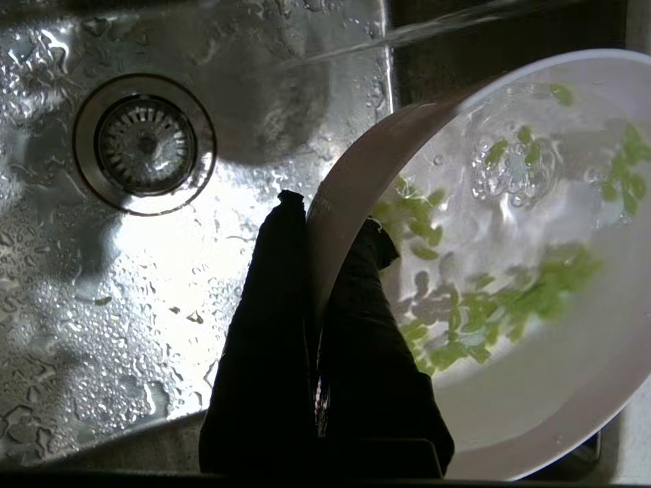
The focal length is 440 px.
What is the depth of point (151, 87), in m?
0.355
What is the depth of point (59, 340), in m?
0.396
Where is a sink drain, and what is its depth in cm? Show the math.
Location: (144, 144)
Endpoints: (144, 74), (144, 215)
Size in pixels = 215 - 74 = 141 px
True size ≈ 11.4 cm
Depth = focal length · true size / size in pixels = 440 · 11.4 / 141 = 35.6 cm
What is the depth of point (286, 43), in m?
0.369
